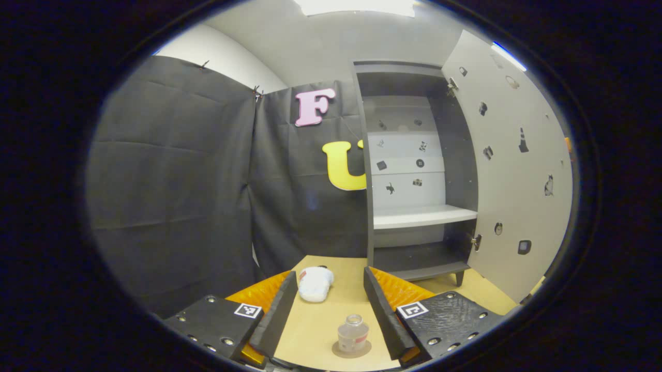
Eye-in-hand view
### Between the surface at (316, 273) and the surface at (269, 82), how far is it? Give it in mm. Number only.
2842

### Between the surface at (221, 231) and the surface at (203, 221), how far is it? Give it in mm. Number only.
141

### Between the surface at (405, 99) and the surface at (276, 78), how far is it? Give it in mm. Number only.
2578

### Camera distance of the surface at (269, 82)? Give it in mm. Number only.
2000

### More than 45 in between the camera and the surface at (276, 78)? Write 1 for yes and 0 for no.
1

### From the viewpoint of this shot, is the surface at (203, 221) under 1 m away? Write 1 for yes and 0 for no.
1

